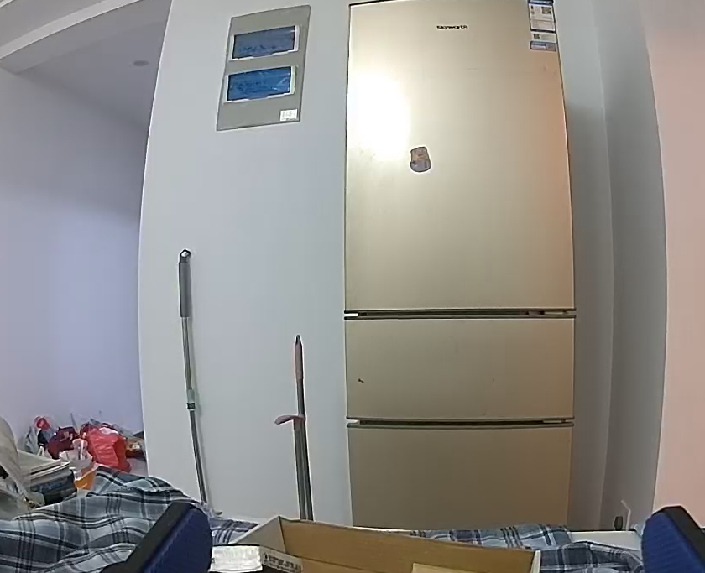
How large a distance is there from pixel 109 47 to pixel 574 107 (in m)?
2.365

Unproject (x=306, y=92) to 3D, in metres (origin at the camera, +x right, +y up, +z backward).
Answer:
(-0.176, 0.694, -1.753)

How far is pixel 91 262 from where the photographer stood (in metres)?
3.164

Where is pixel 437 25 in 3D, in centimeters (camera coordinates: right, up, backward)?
(18.8, 65.5, -115.5)

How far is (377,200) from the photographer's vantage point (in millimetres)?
1161

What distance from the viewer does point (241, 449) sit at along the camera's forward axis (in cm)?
172.9

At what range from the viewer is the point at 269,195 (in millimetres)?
1757

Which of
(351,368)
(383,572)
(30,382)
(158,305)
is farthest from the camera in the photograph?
(30,382)

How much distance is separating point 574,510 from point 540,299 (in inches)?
35.10

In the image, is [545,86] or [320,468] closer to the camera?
[545,86]

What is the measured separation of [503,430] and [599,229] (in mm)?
844

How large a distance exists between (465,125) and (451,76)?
0.132m

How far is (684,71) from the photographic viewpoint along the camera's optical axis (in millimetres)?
1086

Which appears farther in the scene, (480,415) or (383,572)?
(480,415)

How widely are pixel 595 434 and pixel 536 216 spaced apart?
2.797 ft

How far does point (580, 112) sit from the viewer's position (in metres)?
1.575

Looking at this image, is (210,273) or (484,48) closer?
(484,48)

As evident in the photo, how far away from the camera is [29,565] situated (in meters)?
0.333

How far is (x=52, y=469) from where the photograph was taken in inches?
22.03

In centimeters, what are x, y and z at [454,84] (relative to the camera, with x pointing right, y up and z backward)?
(22.5, 48.4, -113.9)

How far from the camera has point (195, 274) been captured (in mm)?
1799

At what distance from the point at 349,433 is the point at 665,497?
82.3 cm

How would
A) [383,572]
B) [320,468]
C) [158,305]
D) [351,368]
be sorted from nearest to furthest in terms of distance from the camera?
[383,572], [351,368], [320,468], [158,305]
